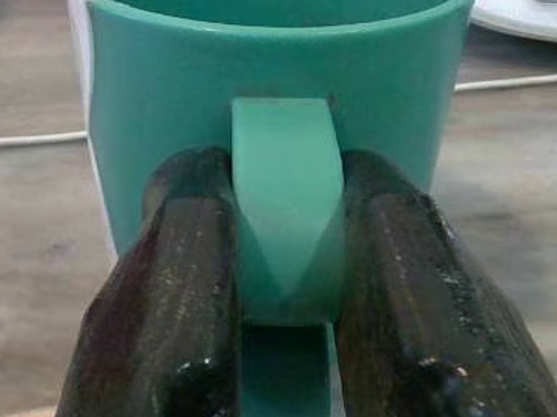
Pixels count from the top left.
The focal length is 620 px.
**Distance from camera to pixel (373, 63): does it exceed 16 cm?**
No.

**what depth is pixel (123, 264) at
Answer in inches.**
2.7

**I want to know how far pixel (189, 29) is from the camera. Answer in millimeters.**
94

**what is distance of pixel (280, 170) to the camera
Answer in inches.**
3.3

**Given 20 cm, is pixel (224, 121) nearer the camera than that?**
Yes.

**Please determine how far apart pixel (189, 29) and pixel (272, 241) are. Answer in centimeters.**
3.8

